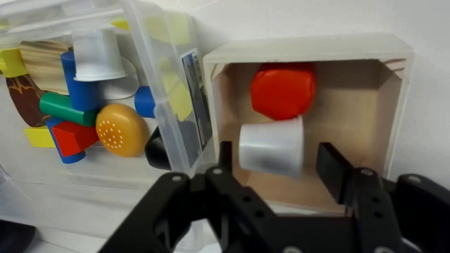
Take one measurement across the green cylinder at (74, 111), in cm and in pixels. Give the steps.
Actual span: about 6.7 cm
Edge pixels: (40, 99), (95, 118)
Apparent span = sqrt((95 - 40)^2 + (118 - 99)^2) = 58 px
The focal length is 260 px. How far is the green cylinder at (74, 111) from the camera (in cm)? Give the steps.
Depth = focal length * actual span / apparent span = 260 * 6.7 / 58 = 30.0 cm
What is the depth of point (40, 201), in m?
0.485
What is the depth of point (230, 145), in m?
0.155
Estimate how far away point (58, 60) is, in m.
0.294
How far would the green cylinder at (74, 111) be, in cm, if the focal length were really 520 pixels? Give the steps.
Depth = focal length * actual span / apparent span = 520 * 6.7 / 58 = 60.1 cm
